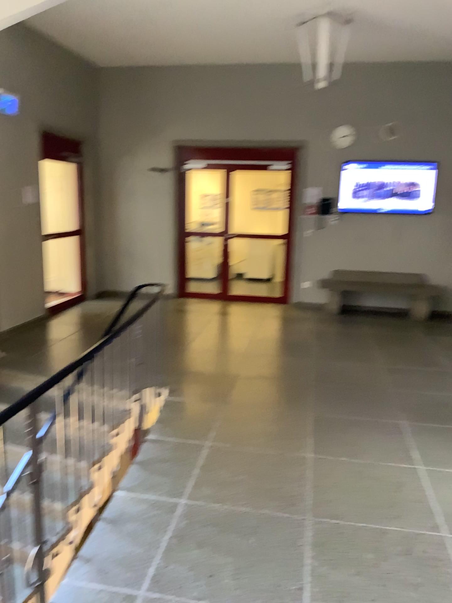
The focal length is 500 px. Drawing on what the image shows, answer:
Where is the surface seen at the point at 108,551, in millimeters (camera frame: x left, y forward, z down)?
(540, 2318, 1184)

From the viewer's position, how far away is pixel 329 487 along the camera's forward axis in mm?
2871

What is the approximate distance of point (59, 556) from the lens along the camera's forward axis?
2.02 m

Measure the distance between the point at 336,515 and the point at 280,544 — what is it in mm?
390

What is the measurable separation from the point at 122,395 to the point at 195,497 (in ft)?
5.74

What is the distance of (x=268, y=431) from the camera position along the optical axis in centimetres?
355

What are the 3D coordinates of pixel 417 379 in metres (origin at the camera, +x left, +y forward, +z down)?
(-1.76, 4.59, 0.77)

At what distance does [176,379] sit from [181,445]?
1196 millimetres

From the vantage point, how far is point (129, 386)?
4438 millimetres

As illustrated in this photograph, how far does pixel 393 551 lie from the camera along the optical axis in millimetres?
2373

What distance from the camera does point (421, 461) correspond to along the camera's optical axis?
318 centimetres

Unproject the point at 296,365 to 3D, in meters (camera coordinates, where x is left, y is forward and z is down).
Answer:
(-0.70, 4.91, 0.69)

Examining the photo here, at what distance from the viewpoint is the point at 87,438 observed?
13.0 ft

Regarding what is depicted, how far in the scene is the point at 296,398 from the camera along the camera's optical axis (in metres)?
4.14

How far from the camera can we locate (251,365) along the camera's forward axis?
4.88 m

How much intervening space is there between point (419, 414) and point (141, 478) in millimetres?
2200

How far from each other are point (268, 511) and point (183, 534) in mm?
474
